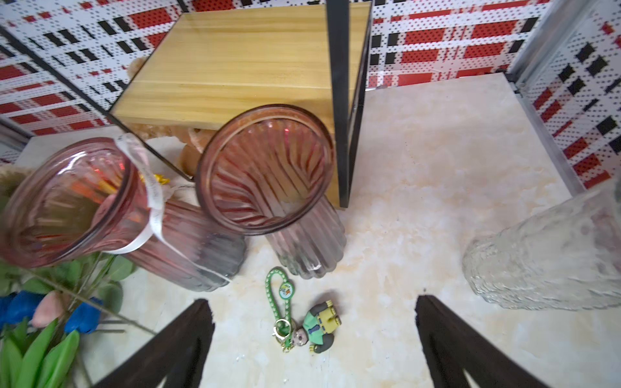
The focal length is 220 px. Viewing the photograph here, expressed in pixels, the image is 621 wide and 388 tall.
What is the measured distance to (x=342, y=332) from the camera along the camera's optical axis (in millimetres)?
282

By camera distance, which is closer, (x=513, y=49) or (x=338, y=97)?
(x=338, y=97)

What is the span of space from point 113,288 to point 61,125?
0.516m

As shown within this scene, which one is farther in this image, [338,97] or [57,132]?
[57,132]

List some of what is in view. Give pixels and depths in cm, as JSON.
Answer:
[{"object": "keychain", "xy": [317, 327], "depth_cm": 27.1}]

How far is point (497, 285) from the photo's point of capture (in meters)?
0.228

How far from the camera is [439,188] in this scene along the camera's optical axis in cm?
34.4

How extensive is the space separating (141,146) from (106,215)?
0.193 feet

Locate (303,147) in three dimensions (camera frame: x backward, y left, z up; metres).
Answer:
(-0.174, 0.007, 0.032)

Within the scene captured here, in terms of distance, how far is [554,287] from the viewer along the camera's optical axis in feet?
0.554

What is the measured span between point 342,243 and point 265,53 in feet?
0.803

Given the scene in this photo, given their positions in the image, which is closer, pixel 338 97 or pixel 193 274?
pixel 338 97

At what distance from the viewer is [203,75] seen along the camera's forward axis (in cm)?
26.6

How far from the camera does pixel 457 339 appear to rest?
75mm

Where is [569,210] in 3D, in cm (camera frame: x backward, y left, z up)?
(-15.8, -18.8, -1.4)

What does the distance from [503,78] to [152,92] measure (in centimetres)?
59.1

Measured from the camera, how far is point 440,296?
283 mm

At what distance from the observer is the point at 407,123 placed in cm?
40.6
